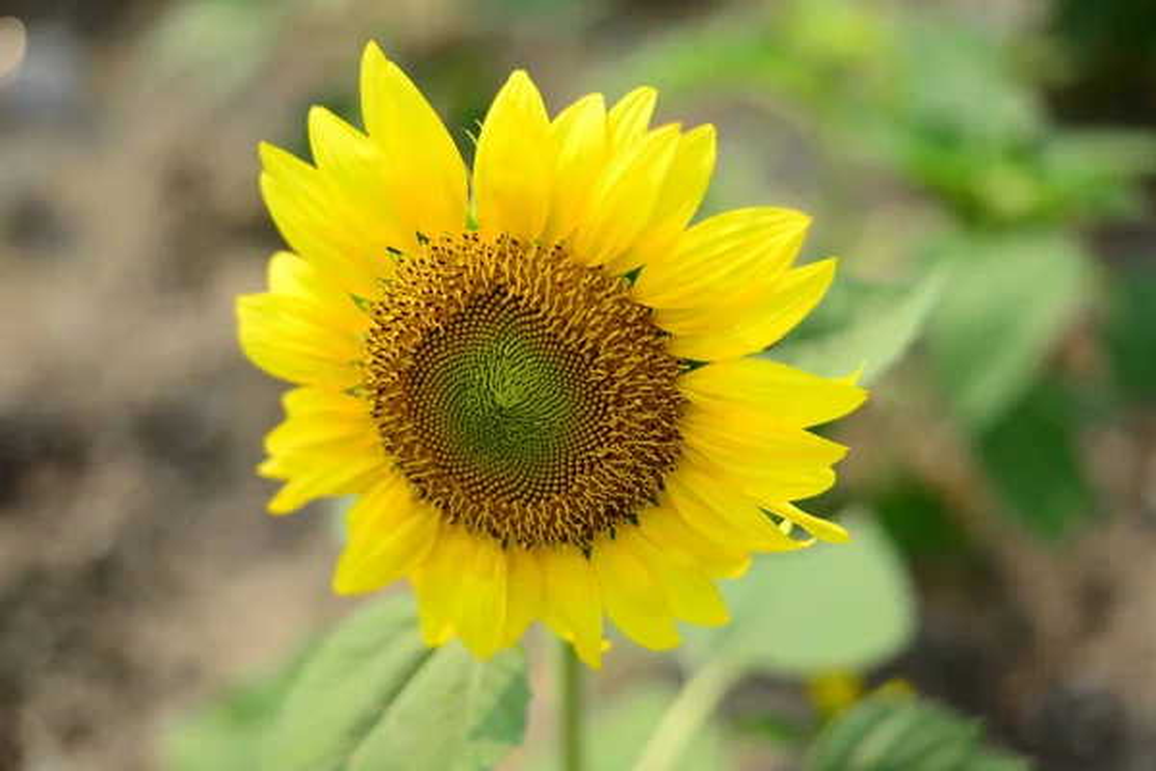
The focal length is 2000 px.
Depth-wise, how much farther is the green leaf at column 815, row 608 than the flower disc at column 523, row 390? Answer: It's 140 mm deeper.
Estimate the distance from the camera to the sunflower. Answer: It's about 455 mm away.
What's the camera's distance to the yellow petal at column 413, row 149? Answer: Looks like 429 mm.
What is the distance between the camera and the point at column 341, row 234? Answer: 440 mm from the camera.
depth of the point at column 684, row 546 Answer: Estimated at 446 mm.
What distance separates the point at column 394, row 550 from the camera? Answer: Estimated at 457 mm.
